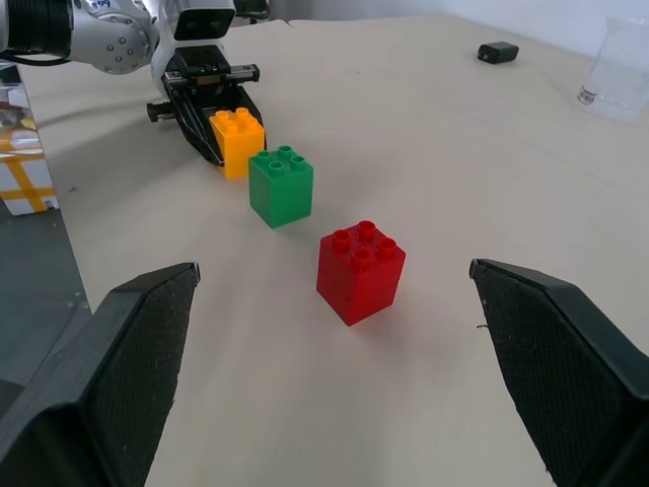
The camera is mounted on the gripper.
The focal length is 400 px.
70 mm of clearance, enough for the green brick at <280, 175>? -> Yes
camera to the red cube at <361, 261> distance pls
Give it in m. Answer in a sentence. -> The red cube at <361, 261> sits 0.187 m from the camera.
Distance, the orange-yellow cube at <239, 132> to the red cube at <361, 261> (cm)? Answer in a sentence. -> Taking depth into account, the orange-yellow cube at <239, 132> and the red cube at <361, 261> are 15.4 cm apart.
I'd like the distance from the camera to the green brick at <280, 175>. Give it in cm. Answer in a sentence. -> The green brick at <280, 175> is at a depth of 24.9 cm.
